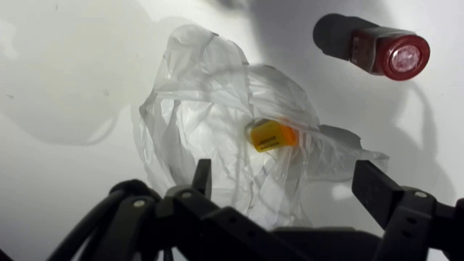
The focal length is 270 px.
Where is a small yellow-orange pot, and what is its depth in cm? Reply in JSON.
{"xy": [270, 137], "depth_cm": 38.0}
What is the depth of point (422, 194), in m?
0.115
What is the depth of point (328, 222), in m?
0.496
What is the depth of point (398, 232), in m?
0.085
